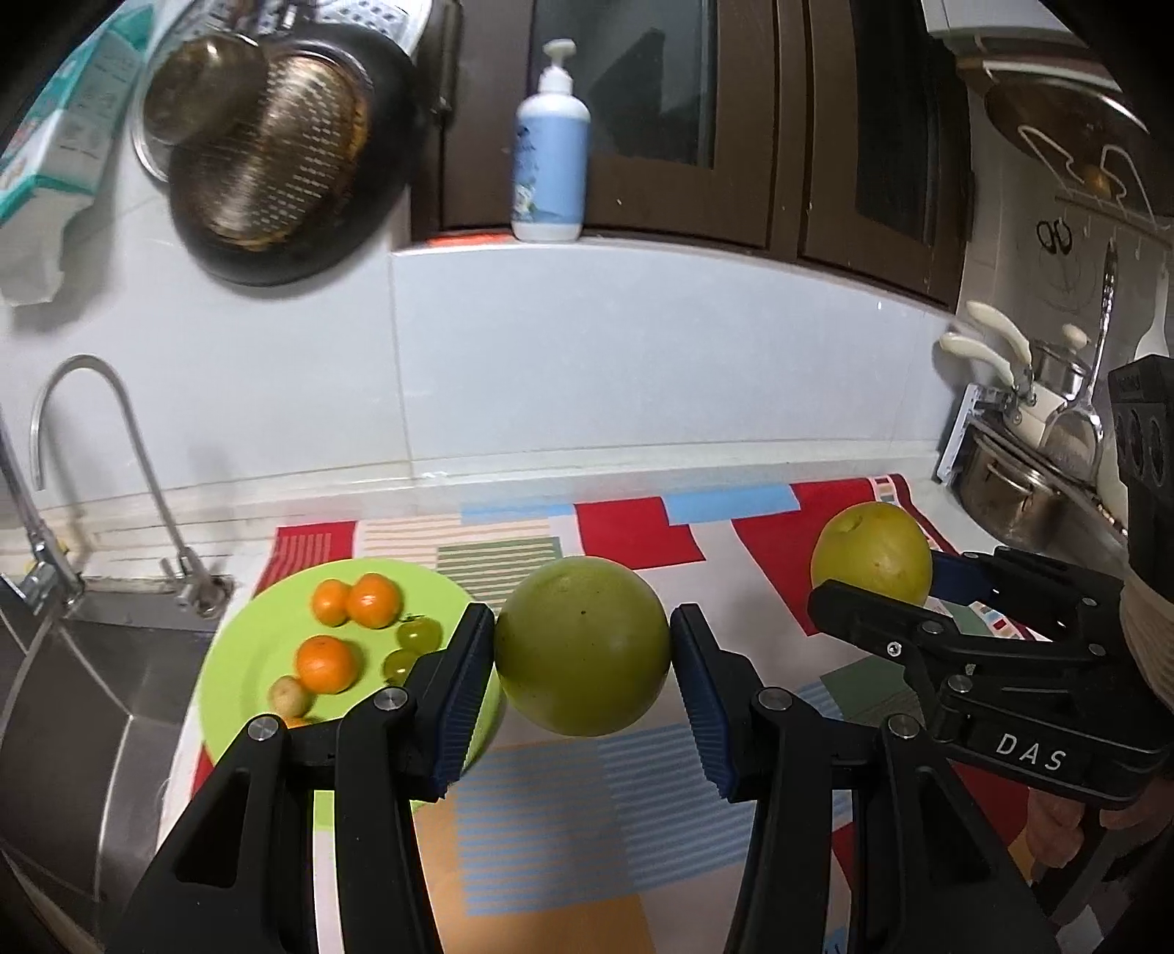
**Question:** In a depth visualization where nearer surfaces are drawn brighter, which would appear darker, the large green round fruit at pixel (582, 646) or the pump bottle at pixel (551, 169)?
**Answer:** the pump bottle

**Question:** Suppose the photo fades out column by column, beginning on the right. Is the lime green plate at pixel (243, 654) gone before the middle of the picture?
**Answer:** no

**Question:** Assuming identical actual sizes, which would cover more pixels: the large green round fruit at pixel (582, 646) or the pump bottle at pixel (551, 169)?
**Answer:** the large green round fruit

